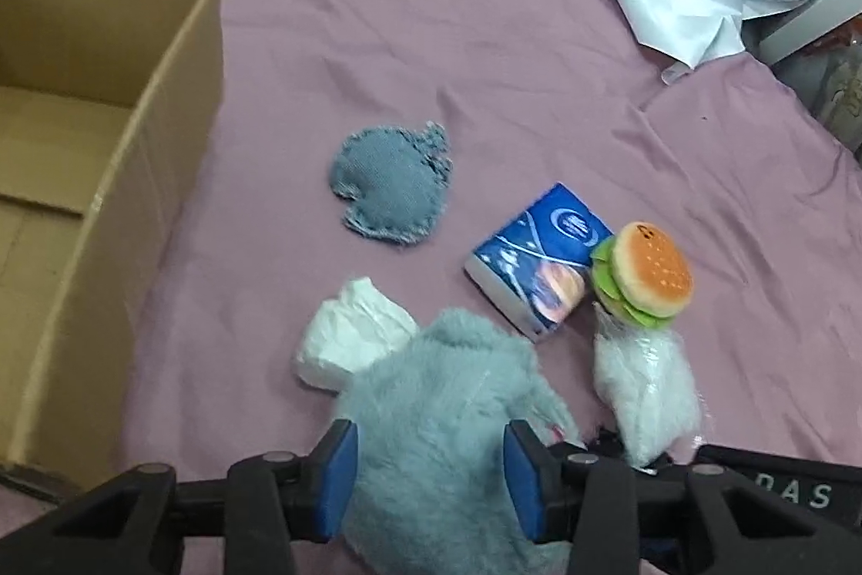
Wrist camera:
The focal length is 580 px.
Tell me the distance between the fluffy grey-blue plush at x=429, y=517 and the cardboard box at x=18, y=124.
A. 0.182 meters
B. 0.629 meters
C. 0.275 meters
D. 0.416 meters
C
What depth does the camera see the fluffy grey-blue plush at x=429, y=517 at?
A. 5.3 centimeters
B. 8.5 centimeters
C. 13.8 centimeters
C
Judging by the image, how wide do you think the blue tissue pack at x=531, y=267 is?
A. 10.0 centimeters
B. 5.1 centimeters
B
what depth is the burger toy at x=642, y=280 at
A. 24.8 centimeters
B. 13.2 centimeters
A
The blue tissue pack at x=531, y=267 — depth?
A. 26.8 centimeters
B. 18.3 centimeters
A
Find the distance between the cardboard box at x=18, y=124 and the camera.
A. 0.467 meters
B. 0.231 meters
B
